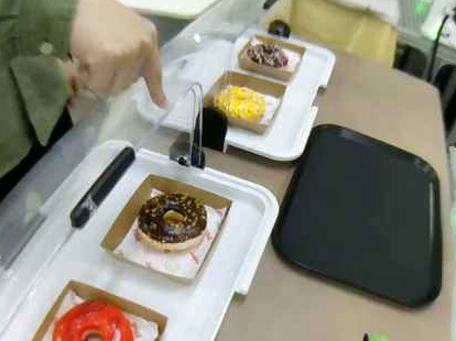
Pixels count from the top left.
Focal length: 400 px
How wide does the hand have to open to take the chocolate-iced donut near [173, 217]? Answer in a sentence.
The chocolate-iced donut near [173, 217] is roughly 9.0 cm across.
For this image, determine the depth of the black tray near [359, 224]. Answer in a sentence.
The black tray near [359, 224] appears at a camera distance of 59.2 cm.
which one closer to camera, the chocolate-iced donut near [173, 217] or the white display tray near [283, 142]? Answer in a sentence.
When the chocolate-iced donut near [173, 217] and the white display tray near [283, 142] are compared by distance to the camera, the closer is the chocolate-iced donut.
